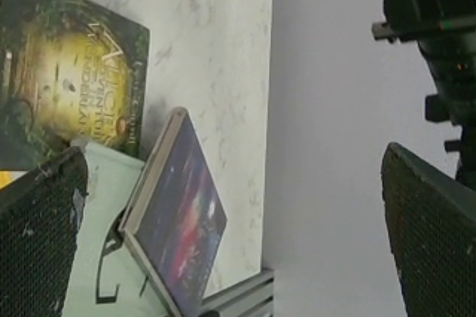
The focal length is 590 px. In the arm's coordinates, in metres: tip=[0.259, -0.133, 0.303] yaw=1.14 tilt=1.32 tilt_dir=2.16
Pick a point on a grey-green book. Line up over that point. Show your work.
Grey-green book: pixel (98, 258)
Spot straight below the gripper: left of the picture
Error right in the picture ≈ 0.274 m
Error up in the picture ≈ -0.102 m
Picture right, in the arm's axes = (cos(yaw), sin(yaw)) = (cos(1.14), sin(1.14)) = (0.418, 0.909)
Picture up, in the arm's axes = (-sin(yaw), cos(yaw)) = (-0.909, 0.418)
Move = error right × picture right + error up × picture up = 0.274 × (0.418, 0.909) + (-0.102) × (-0.909, 0.418) = (0.207, 0.206) m
New position = tip + move = (0.259, -0.133) + (0.207, 0.206) = (0.466, 0.073) m
Distance to move = √(0.207² + 0.206²) = 0.292 m
Lined up to begin with (within 0.02 m)? 0.292 ≥ 0.02, so no
